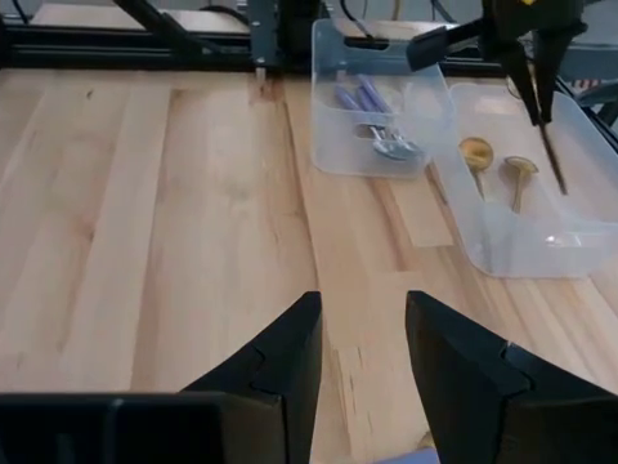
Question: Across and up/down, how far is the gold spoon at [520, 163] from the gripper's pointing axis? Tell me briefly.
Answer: Go 20.7 cm to the right and 3.5 cm down.

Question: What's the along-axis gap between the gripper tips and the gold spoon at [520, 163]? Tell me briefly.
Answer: Approx. 37.8 cm.

